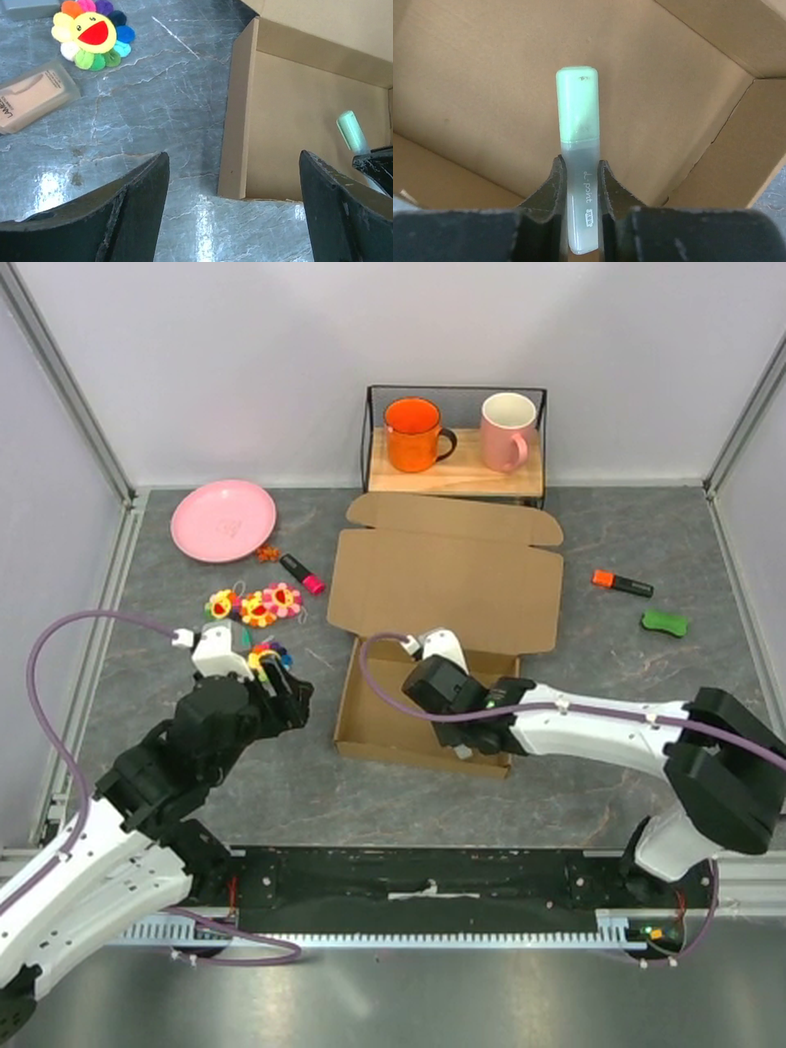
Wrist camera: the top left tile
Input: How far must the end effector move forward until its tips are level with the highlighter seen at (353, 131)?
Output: I'd say 12.6 cm.
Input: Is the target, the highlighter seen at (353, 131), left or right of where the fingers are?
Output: Right, no doubt.
